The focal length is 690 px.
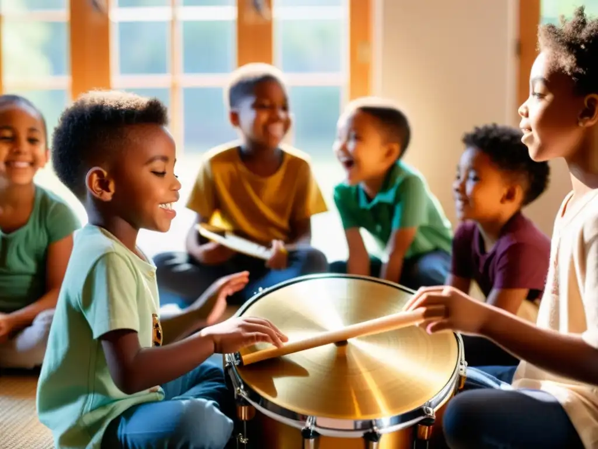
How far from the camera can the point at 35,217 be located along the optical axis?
181cm

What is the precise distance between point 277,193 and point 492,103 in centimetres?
85

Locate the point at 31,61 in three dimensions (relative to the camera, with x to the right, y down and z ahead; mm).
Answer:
(-990, -603, 2566)

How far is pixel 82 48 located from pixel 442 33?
50.1 inches

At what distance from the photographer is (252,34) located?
96.3 inches

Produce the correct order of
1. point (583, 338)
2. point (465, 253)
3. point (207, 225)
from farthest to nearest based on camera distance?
point (207, 225), point (465, 253), point (583, 338)

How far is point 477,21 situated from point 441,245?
2.68 feet

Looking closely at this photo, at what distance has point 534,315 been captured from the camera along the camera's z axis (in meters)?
1.51

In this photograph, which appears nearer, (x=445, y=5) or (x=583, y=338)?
(x=583, y=338)

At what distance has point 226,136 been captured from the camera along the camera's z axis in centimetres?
267

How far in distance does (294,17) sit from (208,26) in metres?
0.31

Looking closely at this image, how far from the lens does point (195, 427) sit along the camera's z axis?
104 centimetres

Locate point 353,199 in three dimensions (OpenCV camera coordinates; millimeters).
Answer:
(164, -76, 2078)

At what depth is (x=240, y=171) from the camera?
208 centimetres

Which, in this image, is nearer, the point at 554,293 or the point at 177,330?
the point at 554,293

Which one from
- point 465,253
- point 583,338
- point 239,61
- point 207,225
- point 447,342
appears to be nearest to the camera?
point 583,338

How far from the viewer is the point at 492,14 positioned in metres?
2.33

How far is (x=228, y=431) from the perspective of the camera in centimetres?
108

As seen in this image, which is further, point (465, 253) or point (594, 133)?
point (465, 253)

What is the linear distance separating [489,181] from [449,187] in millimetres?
768

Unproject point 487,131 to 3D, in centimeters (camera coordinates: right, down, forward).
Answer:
(46, -23, 171)

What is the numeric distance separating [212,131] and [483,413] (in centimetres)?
186

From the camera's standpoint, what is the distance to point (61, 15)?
250 centimetres
